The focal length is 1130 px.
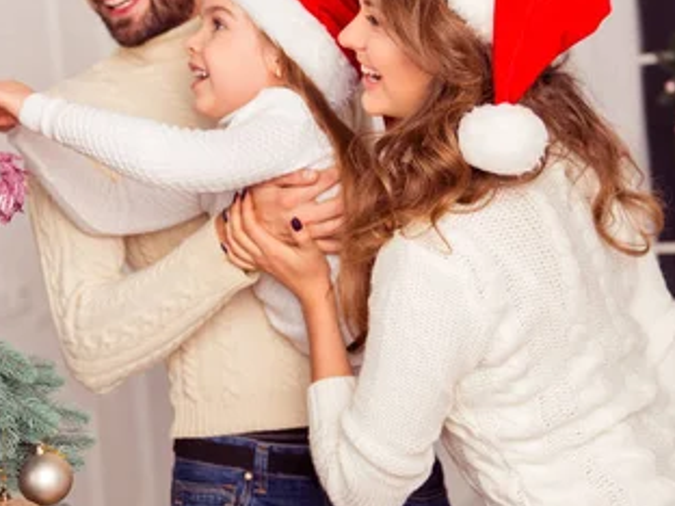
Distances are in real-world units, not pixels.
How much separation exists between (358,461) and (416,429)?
0.09m

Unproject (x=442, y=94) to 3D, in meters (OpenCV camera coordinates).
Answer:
(0.13, -0.20, 1.39)

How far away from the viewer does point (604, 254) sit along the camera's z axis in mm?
1442

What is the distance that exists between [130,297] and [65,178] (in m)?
0.21

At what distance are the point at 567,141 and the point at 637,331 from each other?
0.85ft

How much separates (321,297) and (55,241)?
448 mm

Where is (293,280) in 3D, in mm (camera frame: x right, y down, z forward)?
(-58, 35, 1474)

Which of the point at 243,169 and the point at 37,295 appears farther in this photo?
the point at 37,295

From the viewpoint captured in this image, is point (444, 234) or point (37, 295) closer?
point (444, 234)

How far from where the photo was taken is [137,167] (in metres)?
1.47

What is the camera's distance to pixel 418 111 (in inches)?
55.0

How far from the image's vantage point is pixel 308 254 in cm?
147

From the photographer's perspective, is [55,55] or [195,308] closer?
[195,308]

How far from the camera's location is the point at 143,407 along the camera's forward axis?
2.92 m

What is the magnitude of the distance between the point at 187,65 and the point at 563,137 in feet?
2.15

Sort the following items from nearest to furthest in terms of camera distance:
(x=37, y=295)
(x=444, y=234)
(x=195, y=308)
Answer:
(x=444, y=234) → (x=195, y=308) → (x=37, y=295)

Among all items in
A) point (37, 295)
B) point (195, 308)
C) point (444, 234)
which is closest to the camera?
point (444, 234)

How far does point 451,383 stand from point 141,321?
472 millimetres

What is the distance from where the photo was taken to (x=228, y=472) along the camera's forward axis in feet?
5.23

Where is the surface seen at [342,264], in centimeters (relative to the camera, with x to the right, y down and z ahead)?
(1, 2, 146)

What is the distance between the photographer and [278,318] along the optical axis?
160cm

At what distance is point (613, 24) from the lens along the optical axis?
10.4 ft

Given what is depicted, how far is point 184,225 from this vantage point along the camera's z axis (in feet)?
5.69
